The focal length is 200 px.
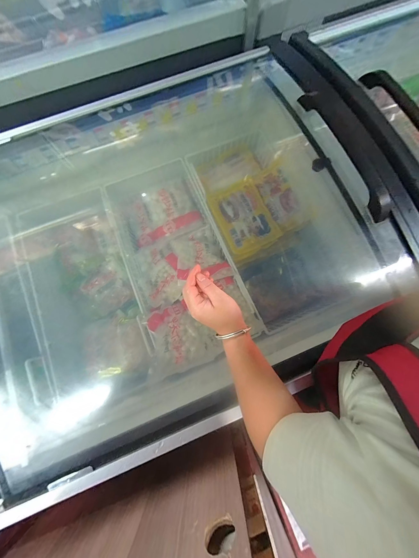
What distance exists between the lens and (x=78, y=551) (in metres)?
0.30

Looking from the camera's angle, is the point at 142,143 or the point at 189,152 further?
the point at 189,152

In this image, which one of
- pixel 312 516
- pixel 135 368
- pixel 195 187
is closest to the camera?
pixel 312 516

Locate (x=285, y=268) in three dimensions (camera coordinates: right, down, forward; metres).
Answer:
(0.277, -0.038, 0.736)

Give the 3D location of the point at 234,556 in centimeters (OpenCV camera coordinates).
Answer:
(2.8, 31.9, 23.1)

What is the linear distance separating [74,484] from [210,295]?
404 mm

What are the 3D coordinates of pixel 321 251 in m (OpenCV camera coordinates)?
(0.347, -0.086, 0.627)

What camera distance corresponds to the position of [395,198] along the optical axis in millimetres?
421

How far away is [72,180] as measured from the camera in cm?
63.1

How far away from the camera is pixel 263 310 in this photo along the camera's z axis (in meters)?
0.68

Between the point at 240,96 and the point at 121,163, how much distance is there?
0.42 m

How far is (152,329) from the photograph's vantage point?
1.788 feet

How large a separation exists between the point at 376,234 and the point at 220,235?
37.1cm

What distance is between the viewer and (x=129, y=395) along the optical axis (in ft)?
1.58

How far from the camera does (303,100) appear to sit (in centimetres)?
47.5

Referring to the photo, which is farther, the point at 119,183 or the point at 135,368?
the point at 119,183

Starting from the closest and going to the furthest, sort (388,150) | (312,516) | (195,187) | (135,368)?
(312,516) → (388,150) → (135,368) → (195,187)

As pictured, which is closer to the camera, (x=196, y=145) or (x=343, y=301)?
(x=343, y=301)

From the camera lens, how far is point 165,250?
70.6 centimetres

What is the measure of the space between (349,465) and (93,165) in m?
0.81

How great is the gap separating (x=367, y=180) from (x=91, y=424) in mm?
778

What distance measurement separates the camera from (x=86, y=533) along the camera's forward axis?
326 mm

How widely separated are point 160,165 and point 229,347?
0.65m
